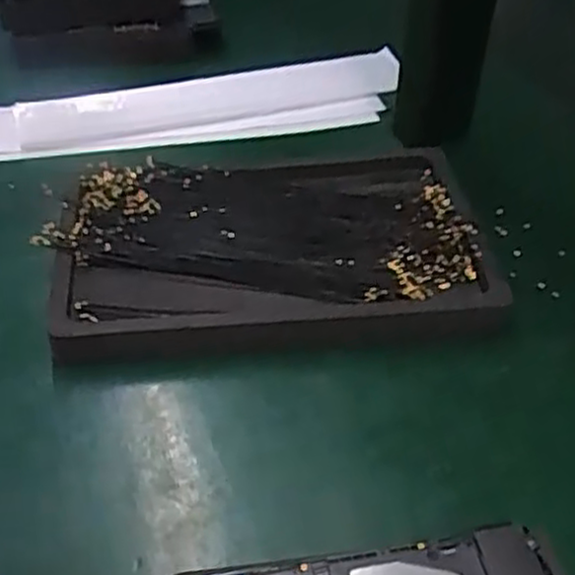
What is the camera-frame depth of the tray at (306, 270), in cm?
43.2
